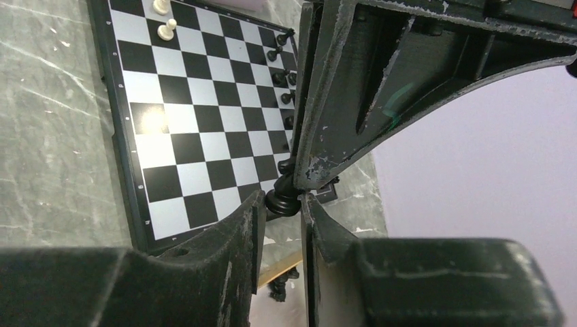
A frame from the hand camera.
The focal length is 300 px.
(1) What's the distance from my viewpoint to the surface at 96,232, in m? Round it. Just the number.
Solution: 0.24
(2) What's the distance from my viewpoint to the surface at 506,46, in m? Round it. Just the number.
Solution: 0.11
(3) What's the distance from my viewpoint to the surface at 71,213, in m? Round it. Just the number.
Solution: 0.23
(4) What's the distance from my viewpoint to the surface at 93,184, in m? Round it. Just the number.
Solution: 0.25
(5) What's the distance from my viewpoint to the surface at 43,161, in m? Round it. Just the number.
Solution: 0.23
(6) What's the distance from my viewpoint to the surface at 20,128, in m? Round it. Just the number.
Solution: 0.23
